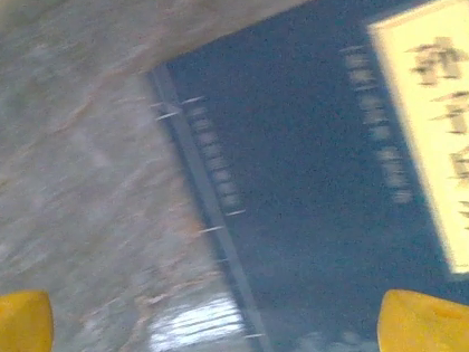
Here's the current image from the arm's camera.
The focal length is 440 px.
If this photo were placed immediately to the left of another photo, would the book be closer to the join than to this photo's outer edge?
Yes
Relative to the book, is steering to the left a move toward or away from it?
Away from
